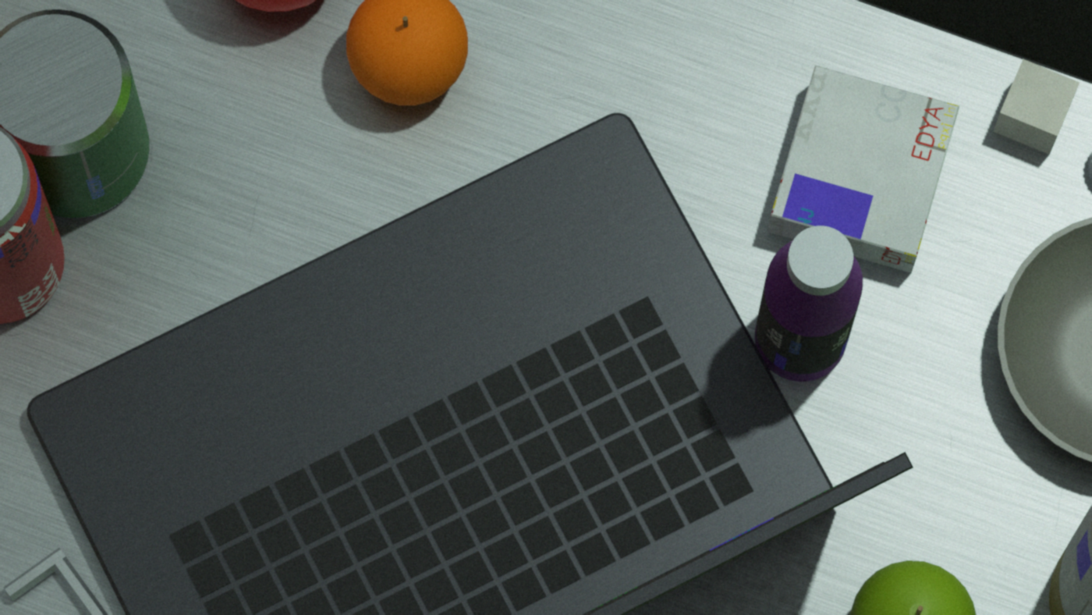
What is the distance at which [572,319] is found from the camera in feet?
6.70

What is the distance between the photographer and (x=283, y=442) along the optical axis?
202.3 cm

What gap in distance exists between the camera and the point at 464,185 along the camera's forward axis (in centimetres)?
206.2

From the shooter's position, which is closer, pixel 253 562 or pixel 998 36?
pixel 253 562

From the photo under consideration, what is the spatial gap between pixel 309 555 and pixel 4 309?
192 mm

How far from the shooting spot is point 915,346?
6.729 feet

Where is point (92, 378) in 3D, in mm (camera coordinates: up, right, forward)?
(-35, -223, 2032)

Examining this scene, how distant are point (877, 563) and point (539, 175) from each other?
256 mm

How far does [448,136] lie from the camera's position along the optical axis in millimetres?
2079

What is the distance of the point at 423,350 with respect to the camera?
2.04 m

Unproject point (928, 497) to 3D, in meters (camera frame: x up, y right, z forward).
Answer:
(-0.093, 0.188, 2.030)

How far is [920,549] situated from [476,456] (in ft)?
0.73

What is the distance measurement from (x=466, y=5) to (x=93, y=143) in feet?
0.76

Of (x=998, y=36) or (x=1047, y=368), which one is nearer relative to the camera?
(x=1047, y=368)

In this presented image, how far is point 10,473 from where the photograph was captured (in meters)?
2.03

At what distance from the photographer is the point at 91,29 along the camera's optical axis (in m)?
1.98
